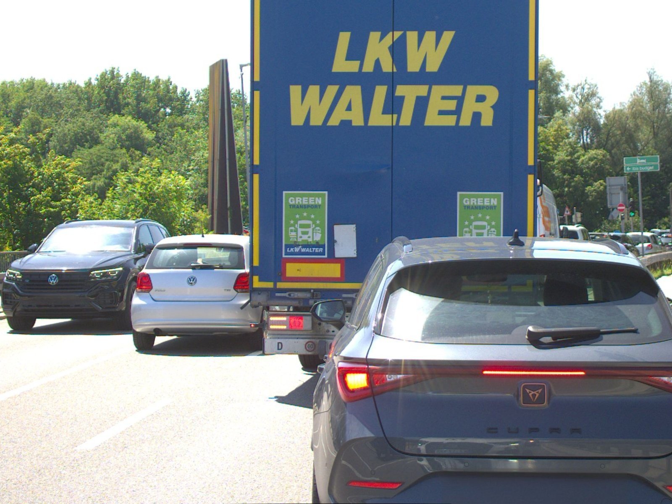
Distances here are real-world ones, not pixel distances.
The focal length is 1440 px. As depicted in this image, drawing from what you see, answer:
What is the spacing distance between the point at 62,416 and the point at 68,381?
8.60ft

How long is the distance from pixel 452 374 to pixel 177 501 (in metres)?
3.13

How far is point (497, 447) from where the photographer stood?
5.29 metres

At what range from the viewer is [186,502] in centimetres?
810

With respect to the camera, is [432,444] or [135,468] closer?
[432,444]

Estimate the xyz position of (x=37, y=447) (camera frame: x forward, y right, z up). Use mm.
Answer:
(10079, -2087, -1361)

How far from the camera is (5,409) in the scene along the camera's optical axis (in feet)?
39.6

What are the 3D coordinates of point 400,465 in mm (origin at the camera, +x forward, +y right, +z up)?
(5328, 240, -785)

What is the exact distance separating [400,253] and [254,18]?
6.71 meters

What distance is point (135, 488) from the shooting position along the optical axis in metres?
8.43

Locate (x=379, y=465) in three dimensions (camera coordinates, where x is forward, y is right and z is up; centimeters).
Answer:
(536, 16, -79)

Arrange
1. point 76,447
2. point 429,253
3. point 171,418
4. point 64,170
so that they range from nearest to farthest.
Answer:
point 429,253
point 76,447
point 171,418
point 64,170

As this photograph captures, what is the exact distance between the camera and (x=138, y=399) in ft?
42.2

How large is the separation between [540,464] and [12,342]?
15.0 m

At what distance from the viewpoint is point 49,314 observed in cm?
2182

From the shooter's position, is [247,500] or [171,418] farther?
[171,418]

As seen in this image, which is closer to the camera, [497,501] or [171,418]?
[497,501]

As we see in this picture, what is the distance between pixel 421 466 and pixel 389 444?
0.14 meters

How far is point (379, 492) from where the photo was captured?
17.5ft

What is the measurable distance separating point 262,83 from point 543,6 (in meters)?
2.54

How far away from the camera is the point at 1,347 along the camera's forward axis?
18572mm

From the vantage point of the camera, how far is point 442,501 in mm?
5314

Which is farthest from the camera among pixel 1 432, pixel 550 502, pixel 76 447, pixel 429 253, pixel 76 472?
pixel 1 432
